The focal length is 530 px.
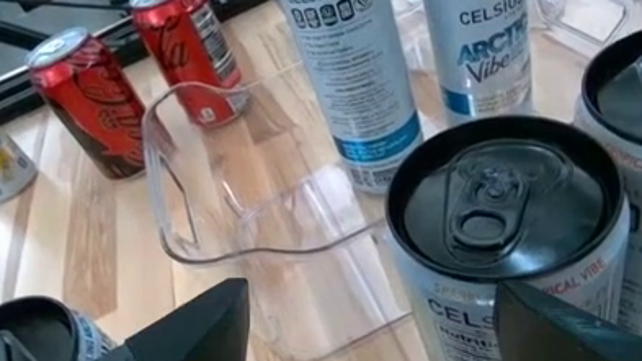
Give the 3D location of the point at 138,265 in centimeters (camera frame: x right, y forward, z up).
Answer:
(-13.7, 39.3, -6.4)

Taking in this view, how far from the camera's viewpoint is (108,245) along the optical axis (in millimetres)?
424

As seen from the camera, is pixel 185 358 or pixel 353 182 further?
pixel 353 182

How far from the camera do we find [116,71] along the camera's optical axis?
44.9 cm

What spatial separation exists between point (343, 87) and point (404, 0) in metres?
0.318

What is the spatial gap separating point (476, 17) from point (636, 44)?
0.498 ft

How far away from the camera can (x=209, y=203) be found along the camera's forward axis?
42.0cm

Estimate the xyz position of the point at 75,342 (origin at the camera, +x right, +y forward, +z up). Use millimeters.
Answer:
(-64, 135, -42)

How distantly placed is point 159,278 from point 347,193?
0.147 meters

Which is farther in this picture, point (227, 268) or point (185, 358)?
point (227, 268)

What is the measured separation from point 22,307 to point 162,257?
9.67 inches

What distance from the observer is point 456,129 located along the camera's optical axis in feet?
0.475

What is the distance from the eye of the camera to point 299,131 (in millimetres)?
453

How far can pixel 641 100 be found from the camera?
138 mm

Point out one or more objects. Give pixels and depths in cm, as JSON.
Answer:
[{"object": "black-topped silver can", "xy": [503, 209], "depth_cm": 12.4}]

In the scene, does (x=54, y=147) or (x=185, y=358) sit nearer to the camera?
(x=185, y=358)

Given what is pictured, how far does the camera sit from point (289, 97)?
0.499m

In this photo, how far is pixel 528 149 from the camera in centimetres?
13.7
